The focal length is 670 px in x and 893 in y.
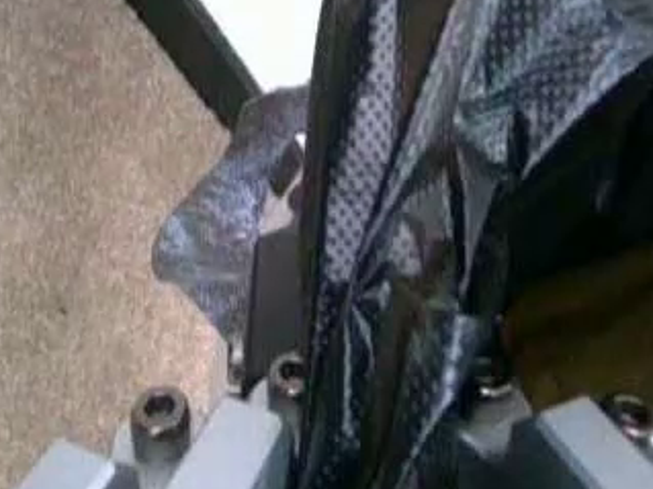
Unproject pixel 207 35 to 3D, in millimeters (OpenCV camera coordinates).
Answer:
(-92, -121, 505)

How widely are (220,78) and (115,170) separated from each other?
10.8 centimetres

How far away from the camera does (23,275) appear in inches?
16.12

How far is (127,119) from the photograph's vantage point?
1.594 ft

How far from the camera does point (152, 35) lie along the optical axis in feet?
1.672

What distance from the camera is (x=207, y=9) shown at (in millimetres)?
490

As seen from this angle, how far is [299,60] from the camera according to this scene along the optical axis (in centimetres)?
51.1

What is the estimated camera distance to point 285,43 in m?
0.500

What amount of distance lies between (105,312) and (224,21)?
0.184m

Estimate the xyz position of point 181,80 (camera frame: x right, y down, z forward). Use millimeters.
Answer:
(-119, -100, 534)

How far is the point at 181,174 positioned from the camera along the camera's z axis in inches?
20.86

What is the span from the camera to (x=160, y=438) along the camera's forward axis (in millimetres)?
89

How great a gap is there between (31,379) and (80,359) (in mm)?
37

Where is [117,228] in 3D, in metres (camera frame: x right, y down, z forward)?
(-0.152, -0.009, 0.475)

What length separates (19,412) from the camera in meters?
0.402
